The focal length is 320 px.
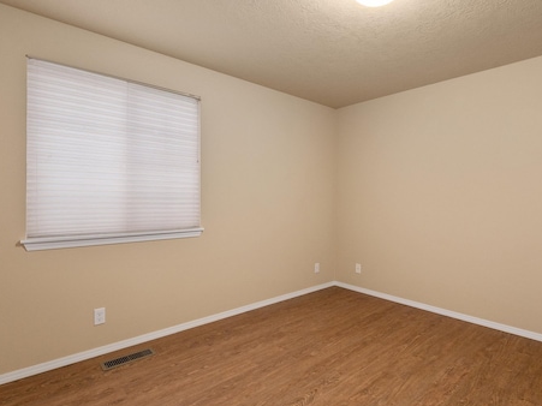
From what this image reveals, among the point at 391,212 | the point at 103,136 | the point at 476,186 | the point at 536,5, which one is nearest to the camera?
the point at 536,5

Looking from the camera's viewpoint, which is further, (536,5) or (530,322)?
(530,322)

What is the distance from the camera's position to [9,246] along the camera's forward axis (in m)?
2.28

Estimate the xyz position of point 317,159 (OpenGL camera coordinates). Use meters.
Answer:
(0.67, 0.61, -4.33)

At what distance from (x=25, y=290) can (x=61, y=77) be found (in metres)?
1.55

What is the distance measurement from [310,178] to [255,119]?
1131mm

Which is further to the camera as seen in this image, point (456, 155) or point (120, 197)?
point (456, 155)

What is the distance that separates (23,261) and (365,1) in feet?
9.25

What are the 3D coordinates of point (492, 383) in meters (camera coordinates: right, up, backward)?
(1.54, -1.25, -2.11)

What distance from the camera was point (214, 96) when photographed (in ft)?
10.8

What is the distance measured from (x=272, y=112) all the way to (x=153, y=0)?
6.19 ft

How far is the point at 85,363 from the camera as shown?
99.4 inches

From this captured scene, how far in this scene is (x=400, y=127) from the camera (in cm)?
375

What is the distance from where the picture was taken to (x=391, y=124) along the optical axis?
3849 mm

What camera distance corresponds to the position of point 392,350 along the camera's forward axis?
2633 millimetres

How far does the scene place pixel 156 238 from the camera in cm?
292

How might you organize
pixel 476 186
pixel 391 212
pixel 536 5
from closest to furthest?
pixel 536 5 → pixel 476 186 → pixel 391 212

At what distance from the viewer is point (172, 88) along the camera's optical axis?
118 inches

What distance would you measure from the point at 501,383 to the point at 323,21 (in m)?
2.85

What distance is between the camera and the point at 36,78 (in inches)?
92.1

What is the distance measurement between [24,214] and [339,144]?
3617 mm

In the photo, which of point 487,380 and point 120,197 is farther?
point 120,197

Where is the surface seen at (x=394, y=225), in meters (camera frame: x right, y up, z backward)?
(1.56, -0.27, -3.84)
